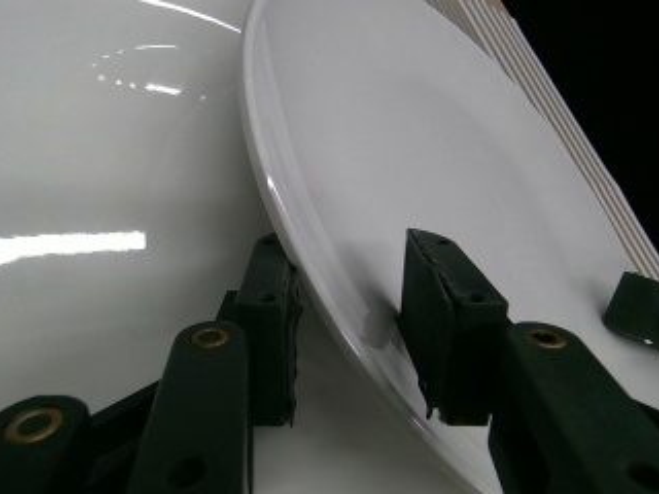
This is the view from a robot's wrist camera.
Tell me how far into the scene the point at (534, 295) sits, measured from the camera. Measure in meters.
0.184 m

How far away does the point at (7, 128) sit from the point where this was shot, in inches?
4.1 in

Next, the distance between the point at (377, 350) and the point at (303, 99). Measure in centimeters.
8.9 cm

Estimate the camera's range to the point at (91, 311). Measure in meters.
0.099 m

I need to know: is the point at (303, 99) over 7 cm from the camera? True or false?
true

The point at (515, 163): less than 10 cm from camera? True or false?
false

